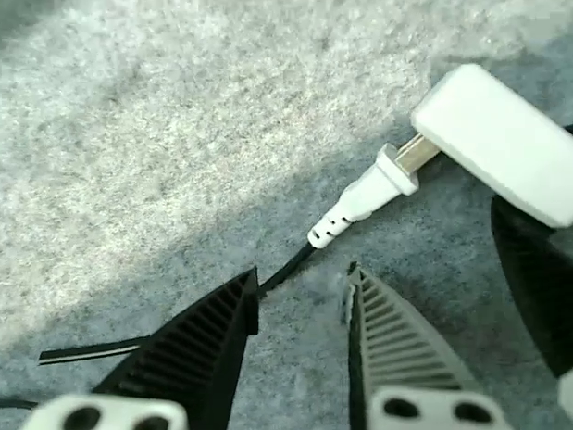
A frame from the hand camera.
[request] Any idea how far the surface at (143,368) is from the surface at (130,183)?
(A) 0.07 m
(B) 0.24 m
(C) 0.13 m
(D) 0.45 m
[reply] (A)
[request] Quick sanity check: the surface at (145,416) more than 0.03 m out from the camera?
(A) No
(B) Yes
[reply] (B)
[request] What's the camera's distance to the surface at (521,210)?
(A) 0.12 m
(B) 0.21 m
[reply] (A)
